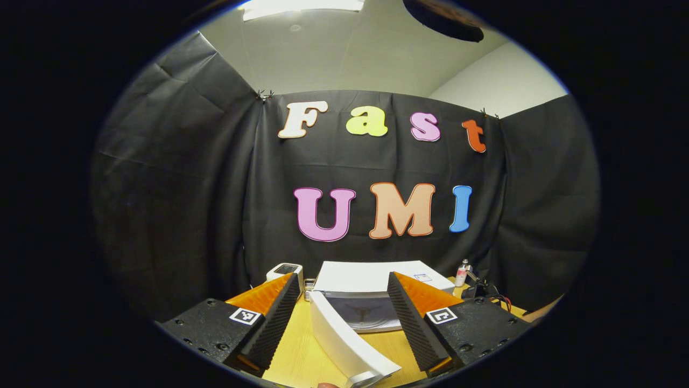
Need the camera-distance difference: pixel 255,127 minus pixel 331,299. Use cm. Roughly is fine. Spell it out. -> Fifty-five centimetres
Need the camera-distance difference: pixel 226,171 minus pixel 203,132. Use cm. Roughly is fine. Spell it out. -> Twenty-one centimetres
Need the camera-distance difference: pixel 415,108 minus pixel 213,231. Use cm. Roughly is fine. Spell it out. -> Thirty-two centimetres
the depth at pixel 279,104? Use cm. Roughly is fine. Spell it out. -> Ninety-six centimetres
Find the distance between pixel 331,299 and pixel 213,231. Use cm. Roughly is fine. Spell it out. -> Sixty-two centimetres
Estimate the distance that separates pixel 415,108 and pixel 255,127. Use cm. Roughly is fine. Spell it out. -> One hundred six centimetres
How far is pixel 279,104 to pixel 203,132? Use cm. Roughly is fine. Spell it out. -> Sixty-two centimetres
